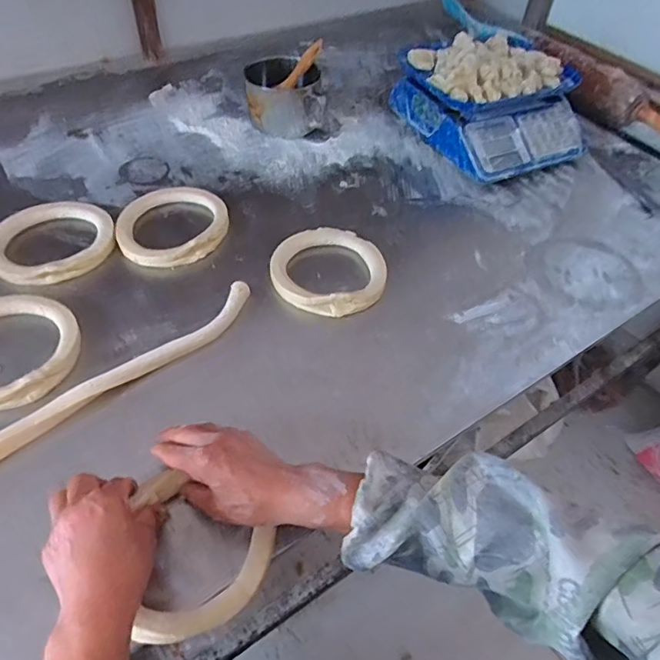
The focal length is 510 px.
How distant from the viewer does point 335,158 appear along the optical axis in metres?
0.924

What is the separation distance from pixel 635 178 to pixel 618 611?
2.539 ft

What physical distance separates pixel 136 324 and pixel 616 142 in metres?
0.879

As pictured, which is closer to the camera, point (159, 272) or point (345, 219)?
point (159, 272)

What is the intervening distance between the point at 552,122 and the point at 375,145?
1.014 feet

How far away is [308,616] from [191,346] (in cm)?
82.3

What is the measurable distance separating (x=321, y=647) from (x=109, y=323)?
896 millimetres

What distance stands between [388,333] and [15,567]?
45.6 cm

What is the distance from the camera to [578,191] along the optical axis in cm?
86.2

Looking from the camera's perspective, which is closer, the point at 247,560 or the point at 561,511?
the point at 561,511

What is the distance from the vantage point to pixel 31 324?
24.82 inches

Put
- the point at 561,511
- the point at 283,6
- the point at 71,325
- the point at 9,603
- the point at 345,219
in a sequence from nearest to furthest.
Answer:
the point at 561,511 < the point at 9,603 < the point at 71,325 < the point at 345,219 < the point at 283,6

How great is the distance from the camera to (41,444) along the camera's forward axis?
0.529 meters

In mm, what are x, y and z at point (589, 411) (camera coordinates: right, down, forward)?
(760, 240, 1490)

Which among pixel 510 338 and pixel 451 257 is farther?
pixel 451 257

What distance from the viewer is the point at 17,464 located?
0.514 meters

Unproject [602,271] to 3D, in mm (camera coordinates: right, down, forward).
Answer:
(398, -85, 742)

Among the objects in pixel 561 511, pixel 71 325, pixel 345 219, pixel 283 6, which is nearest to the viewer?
pixel 561 511

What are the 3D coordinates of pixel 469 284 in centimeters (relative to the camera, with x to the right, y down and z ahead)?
(19.9, -6.5, 72.5)

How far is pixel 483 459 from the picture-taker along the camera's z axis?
1.405ft

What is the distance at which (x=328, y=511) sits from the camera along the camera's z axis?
42.9 centimetres

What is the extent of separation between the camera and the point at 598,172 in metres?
0.887

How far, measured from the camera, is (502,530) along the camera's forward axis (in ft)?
1.268
